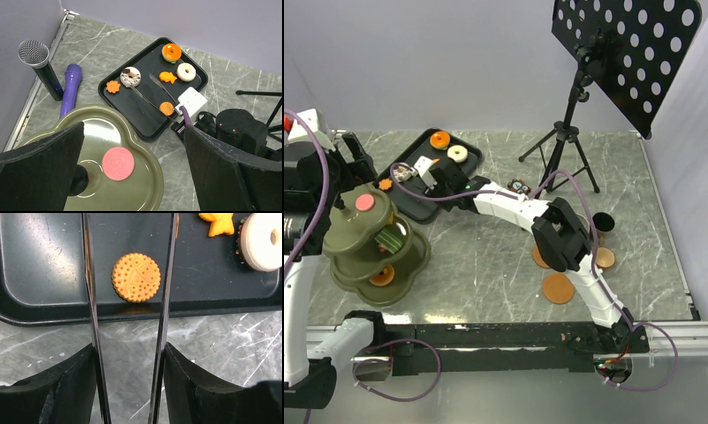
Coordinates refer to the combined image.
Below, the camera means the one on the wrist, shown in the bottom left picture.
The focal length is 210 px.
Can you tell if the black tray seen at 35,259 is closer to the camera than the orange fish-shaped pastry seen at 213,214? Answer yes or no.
yes
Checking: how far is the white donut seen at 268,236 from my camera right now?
22.1 cm
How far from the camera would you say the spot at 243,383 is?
26.7 cm
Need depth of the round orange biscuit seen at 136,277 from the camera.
19.7 cm
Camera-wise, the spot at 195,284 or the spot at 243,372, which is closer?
the spot at 195,284
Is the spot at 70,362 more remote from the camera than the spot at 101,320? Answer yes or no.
no
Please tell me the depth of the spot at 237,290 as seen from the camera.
25.0 cm
